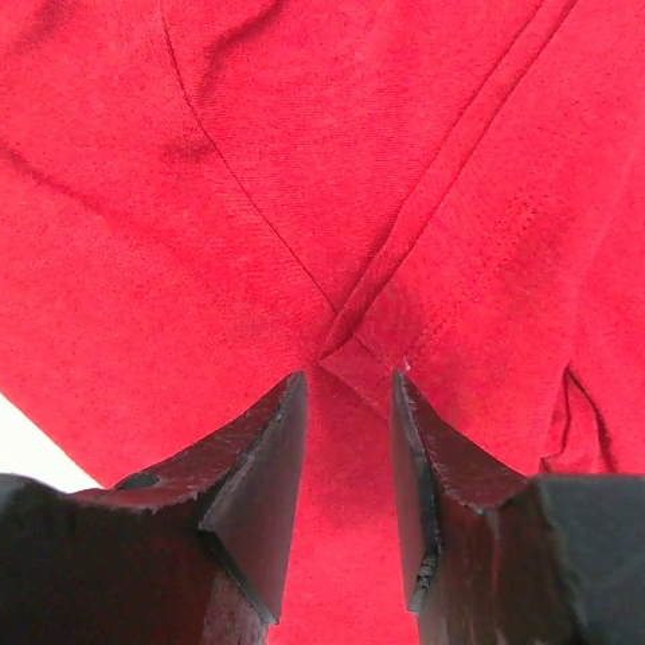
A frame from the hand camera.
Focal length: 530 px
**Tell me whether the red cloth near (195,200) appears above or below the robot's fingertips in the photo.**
above

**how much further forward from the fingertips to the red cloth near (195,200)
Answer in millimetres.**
approximately 36 millimetres

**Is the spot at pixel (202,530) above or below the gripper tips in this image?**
below

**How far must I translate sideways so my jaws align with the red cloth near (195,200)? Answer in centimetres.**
left: 4.2 centimetres

